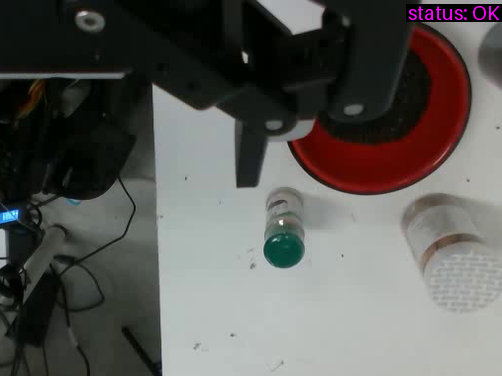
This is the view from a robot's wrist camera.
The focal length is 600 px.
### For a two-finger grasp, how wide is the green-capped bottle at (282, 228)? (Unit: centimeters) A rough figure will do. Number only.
3

